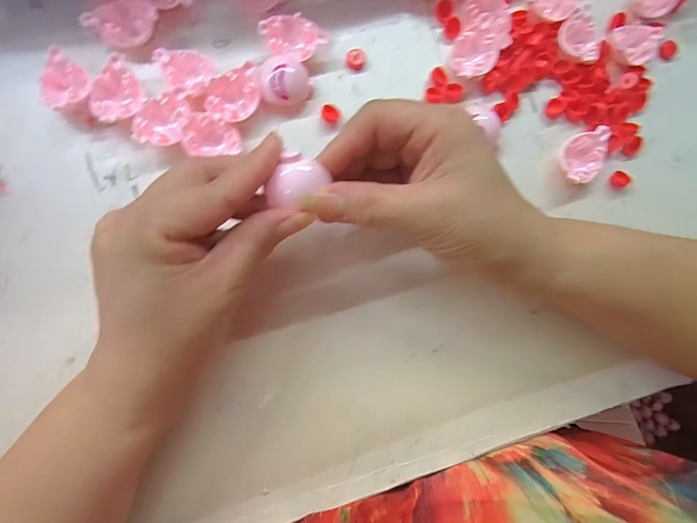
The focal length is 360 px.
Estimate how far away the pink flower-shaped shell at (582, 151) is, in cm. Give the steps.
Edge pixels: (585, 131), (585, 183)
Physical size ≈ 3.5 cm
Size in the image = 183 - 131 = 52 px
Depth = focal length × physical size / size in the image = 360 × 3.5 / 52 = 24.2 cm
